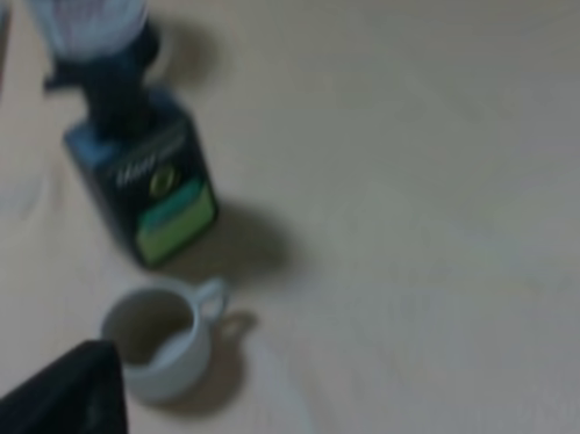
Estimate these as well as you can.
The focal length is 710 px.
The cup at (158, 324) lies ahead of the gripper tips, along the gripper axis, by 26.3 cm.
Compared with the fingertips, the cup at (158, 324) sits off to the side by 12.1 cm left.
